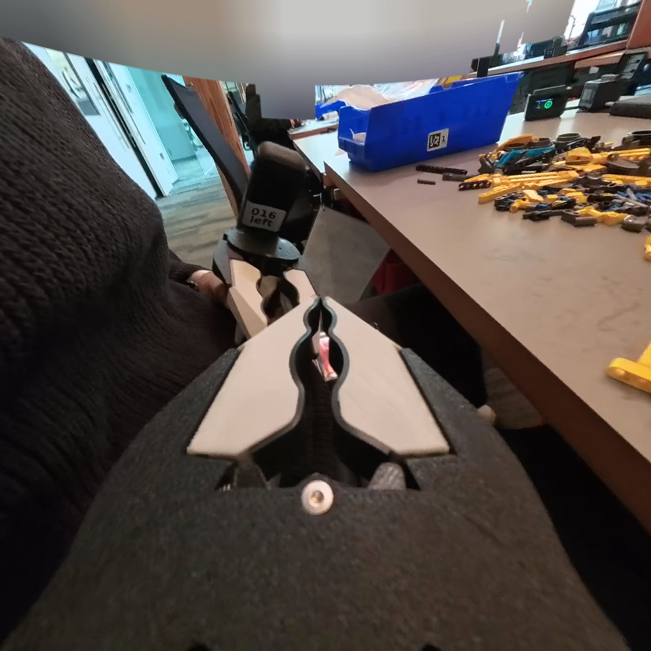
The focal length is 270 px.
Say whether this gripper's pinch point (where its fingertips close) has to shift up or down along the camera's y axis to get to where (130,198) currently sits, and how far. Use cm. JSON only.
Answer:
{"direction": "up", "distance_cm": 7.3}

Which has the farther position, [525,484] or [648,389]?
[648,389]

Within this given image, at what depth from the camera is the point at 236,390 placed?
8.0 cm

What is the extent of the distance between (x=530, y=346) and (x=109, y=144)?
17.706ft

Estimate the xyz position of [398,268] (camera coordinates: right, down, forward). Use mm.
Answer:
(251, -197, 941)

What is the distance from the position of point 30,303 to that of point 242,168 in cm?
150.7

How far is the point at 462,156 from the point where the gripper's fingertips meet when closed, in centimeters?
54.6

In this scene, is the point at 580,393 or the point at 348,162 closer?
the point at 580,393

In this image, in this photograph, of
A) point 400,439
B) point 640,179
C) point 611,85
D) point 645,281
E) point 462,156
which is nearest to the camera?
point 400,439

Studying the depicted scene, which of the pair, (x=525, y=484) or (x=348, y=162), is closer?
(x=525, y=484)

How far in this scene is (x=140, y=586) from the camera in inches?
1.63

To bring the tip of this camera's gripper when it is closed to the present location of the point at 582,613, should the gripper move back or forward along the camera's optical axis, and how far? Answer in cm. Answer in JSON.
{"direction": "back", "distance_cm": 11.0}

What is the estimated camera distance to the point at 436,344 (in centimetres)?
31.9

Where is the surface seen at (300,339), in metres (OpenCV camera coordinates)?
(-0.009, 0.005, 0.101)

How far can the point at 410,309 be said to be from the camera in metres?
0.347

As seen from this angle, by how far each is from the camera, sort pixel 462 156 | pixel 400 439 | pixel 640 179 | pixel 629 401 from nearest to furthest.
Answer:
pixel 400 439 → pixel 629 401 → pixel 640 179 → pixel 462 156

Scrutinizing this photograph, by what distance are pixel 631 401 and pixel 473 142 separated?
0.593 meters

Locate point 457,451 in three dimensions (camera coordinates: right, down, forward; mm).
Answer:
(31, 30, 65)

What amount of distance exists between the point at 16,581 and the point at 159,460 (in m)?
0.092

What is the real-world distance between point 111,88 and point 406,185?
5.891 m

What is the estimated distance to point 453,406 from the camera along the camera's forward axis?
0.076 metres

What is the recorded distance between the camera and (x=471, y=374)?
1.009 ft

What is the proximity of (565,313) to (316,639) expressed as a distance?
0.213 meters

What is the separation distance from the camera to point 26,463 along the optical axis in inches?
4.19

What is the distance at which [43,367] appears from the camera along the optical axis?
12.4cm

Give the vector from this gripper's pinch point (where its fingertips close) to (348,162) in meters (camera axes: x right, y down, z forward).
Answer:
(0.056, -0.382, 0.511)

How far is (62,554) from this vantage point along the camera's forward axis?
10.8 cm
